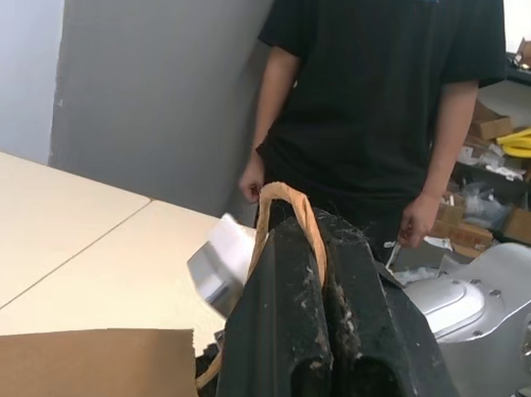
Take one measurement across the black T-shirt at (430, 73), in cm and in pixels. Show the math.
Real span ≈ 42.5 cm
Endpoints: (299, 72), (502, 74)
Span in the image = √((502 - 299)² + (74 - 72)²) = 203 px
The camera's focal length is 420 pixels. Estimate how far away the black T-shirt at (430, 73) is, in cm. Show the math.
Distance = focal length × real span / span in the image = 420 × 42.5 / 203 = 87.9 cm
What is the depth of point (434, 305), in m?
0.20
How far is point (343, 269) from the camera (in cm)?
6.8
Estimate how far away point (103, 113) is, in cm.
88.8
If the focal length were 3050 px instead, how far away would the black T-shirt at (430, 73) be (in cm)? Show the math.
Distance = focal length × real span / span in the image = 3050 × 42.5 / 203 = 638.5 cm
